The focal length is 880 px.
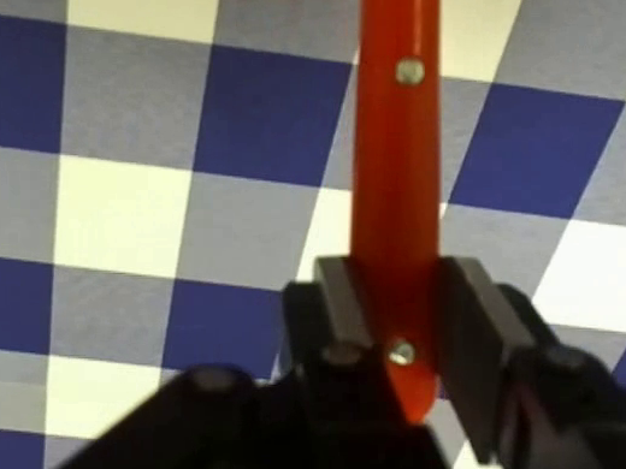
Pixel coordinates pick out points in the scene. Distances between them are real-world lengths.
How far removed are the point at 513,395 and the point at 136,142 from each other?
166 mm

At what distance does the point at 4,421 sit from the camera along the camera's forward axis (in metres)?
0.335

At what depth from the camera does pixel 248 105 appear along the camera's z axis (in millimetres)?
258

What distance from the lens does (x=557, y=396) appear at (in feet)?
0.406

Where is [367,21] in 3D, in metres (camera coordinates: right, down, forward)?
(0.010, -0.039, 0.162)

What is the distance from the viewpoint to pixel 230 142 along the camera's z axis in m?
0.266

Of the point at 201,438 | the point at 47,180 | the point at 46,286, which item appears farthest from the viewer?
the point at 46,286

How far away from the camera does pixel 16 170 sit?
0.877 feet

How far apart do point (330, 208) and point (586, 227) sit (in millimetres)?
83

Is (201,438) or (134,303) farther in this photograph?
(134,303)

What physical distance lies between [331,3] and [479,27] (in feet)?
0.137

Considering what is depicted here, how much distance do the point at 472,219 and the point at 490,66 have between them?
0.177 feet

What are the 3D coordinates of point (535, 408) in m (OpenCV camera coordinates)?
(0.029, 0.023, 0.121)

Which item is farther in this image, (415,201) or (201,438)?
(415,201)

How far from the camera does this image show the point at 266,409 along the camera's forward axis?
118mm

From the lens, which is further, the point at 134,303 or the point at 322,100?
the point at 134,303

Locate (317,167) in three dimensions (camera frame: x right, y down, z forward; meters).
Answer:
(0.001, -0.021, 0.273)

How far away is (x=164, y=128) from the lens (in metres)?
0.261

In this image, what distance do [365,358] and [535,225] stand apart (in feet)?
0.575

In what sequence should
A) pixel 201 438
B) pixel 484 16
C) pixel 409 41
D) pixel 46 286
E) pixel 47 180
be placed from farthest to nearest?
pixel 46 286 → pixel 47 180 → pixel 484 16 → pixel 409 41 → pixel 201 438

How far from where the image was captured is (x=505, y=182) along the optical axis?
280 millimetres

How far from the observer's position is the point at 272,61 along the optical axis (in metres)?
0.251

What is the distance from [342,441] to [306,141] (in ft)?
0.558
